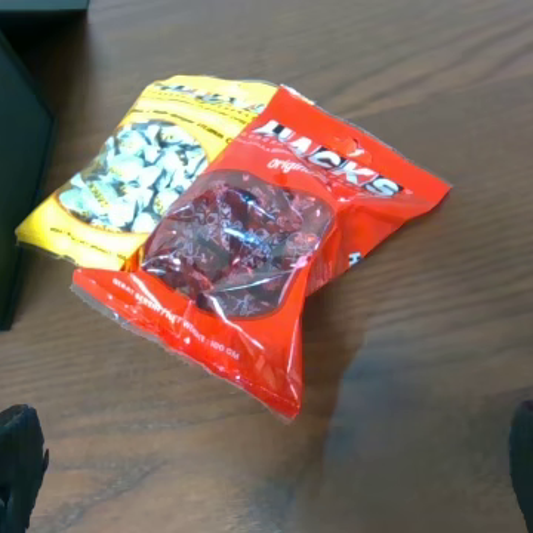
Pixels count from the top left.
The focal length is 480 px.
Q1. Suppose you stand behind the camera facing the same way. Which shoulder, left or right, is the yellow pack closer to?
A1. left

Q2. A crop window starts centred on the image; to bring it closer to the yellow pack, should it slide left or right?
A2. left

